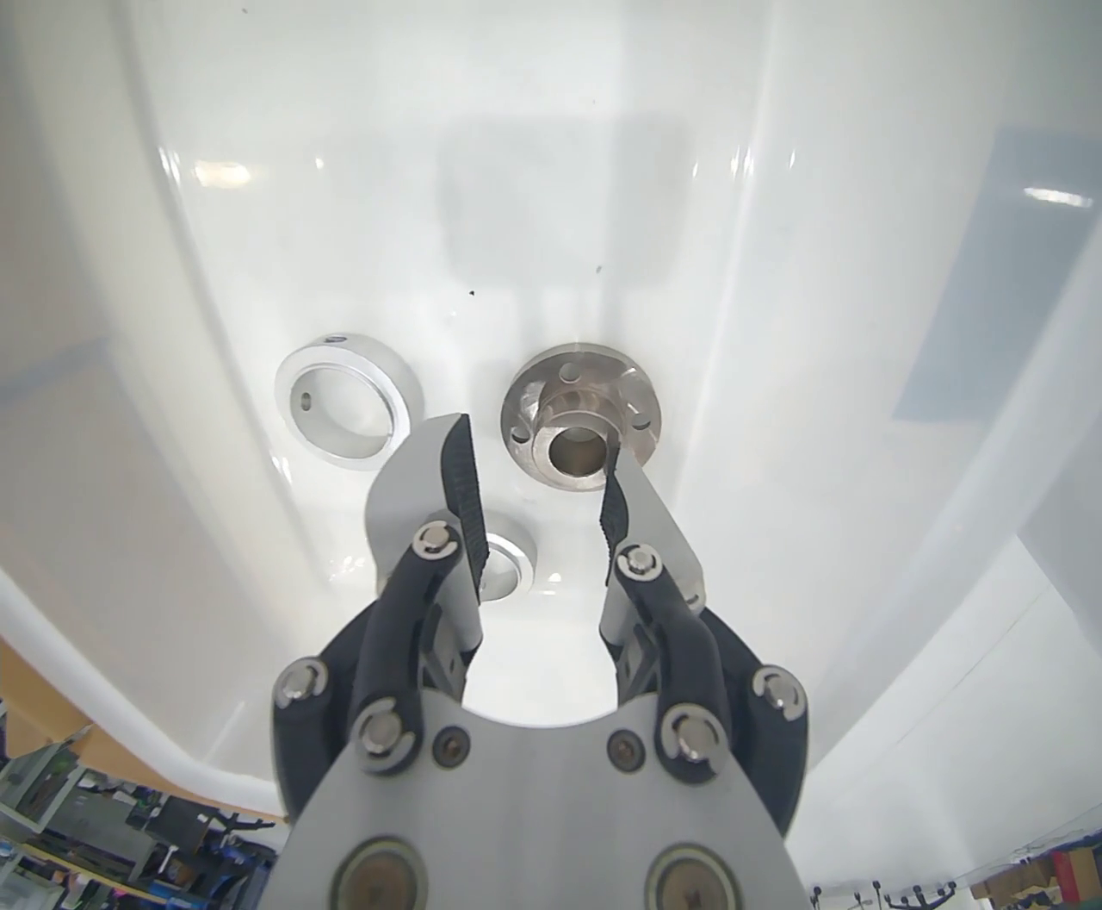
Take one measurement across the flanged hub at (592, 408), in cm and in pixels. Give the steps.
True size ≈ 5.4 cm
Endpoints: (510, 455), (647, 378)
Size in pixels = √((647 - 510)² + (455 - 378)²) = 157 px
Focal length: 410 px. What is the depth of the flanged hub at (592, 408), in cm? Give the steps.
Distance = focal length × true size / size in pixels = 410 × 5.4 / 157 = 14.1 cm
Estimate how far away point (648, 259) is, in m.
0.12
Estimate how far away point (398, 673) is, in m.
0.07
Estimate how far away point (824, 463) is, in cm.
15.3
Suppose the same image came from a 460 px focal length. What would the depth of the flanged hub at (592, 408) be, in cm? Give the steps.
Distance = focal length × true size / size in pixels = 460 × 5.4 / 157 = 15.8 cm
